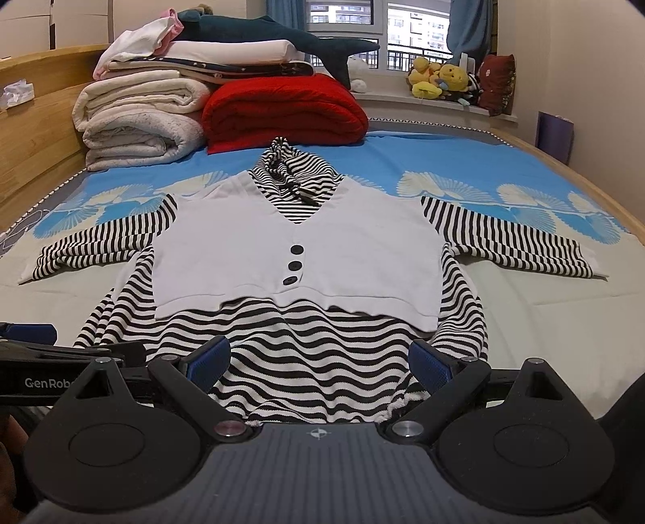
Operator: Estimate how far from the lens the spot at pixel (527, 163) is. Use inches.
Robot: ~37.3 inches.
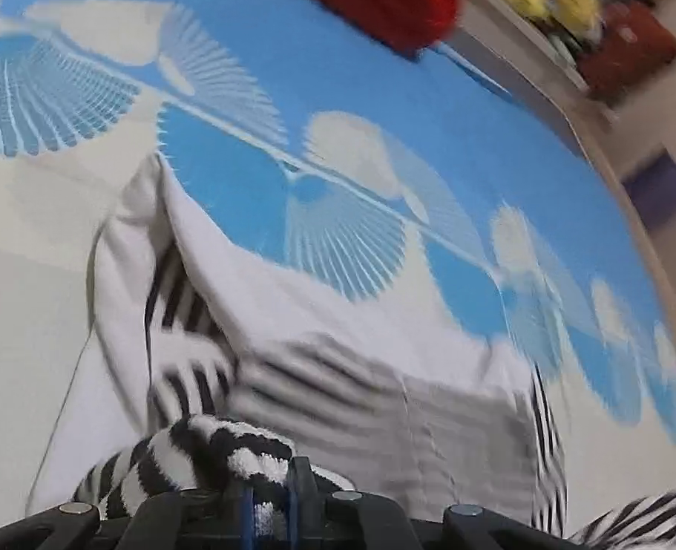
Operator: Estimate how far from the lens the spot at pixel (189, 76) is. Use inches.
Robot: ~19.5 inches.
